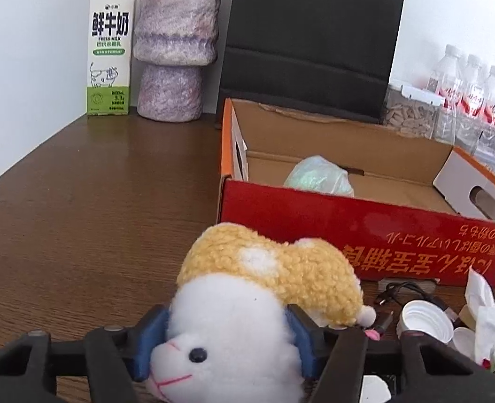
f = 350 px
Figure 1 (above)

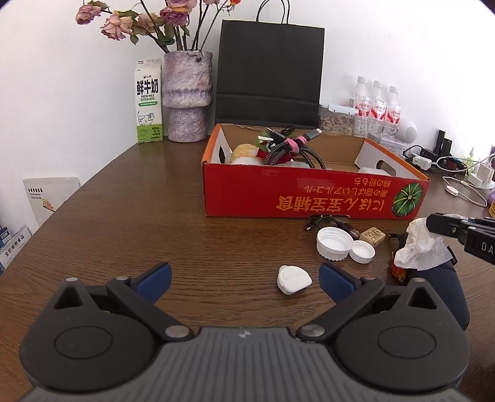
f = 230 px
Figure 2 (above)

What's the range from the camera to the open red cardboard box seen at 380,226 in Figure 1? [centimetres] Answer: 22.5
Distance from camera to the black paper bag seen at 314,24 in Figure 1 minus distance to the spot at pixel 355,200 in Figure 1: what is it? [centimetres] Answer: 25.3
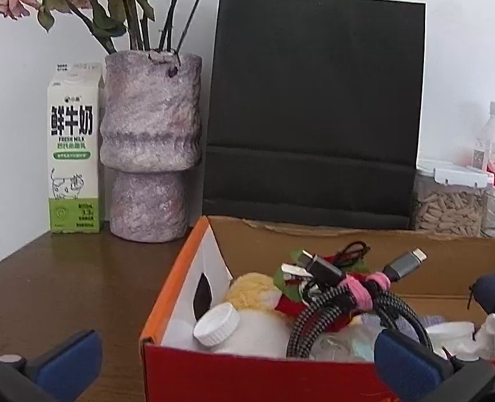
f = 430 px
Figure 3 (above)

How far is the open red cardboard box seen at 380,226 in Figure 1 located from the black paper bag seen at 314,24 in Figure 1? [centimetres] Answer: 36.9
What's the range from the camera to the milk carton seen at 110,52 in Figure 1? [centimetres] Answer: 49.5
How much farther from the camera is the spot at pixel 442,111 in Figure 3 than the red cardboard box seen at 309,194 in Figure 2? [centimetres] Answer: 31.3
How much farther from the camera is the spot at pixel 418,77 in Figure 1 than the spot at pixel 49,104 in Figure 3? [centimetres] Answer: 7.9
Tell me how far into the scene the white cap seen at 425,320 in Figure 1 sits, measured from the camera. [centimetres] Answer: 20.3
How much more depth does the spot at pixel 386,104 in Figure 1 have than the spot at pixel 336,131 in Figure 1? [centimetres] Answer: 9.7
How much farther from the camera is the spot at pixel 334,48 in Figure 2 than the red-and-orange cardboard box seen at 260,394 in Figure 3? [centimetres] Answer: 33.4
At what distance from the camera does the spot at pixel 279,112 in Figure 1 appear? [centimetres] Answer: 41.4
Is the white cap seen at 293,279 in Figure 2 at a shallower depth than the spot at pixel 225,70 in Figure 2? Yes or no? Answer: yes
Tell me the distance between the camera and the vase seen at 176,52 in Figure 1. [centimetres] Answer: 47.2
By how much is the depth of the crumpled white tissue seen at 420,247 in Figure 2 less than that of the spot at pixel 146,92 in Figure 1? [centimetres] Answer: 35.6
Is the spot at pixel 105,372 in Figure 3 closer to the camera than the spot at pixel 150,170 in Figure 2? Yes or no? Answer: yes
